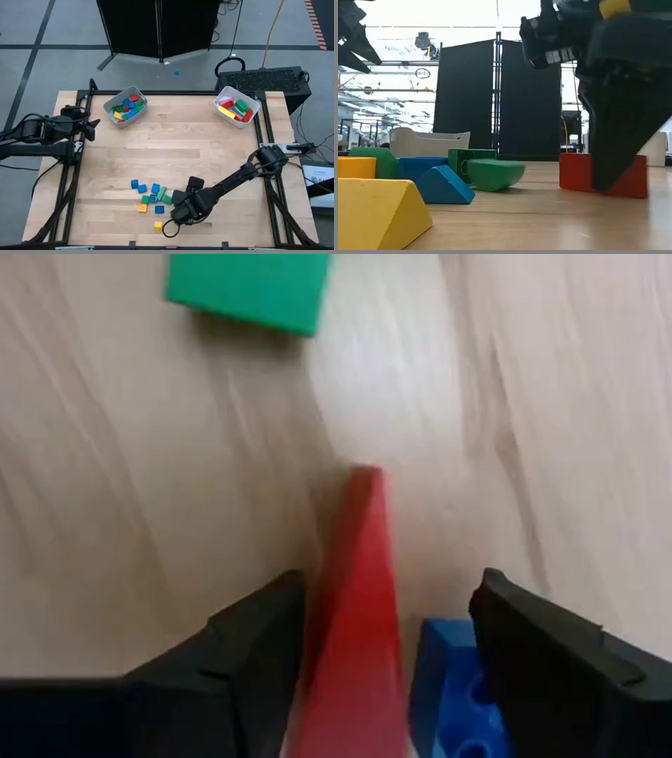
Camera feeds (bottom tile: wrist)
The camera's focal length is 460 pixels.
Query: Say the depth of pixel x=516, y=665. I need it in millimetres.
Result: 83mm.
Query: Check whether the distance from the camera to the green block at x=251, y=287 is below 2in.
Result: No.
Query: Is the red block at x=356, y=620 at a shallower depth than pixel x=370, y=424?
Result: Yes.
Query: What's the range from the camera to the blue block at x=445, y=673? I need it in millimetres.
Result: 99mm.
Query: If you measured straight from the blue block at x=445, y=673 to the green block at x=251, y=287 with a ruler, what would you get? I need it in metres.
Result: 0.090m.
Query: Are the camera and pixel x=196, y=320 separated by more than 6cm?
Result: Yes.
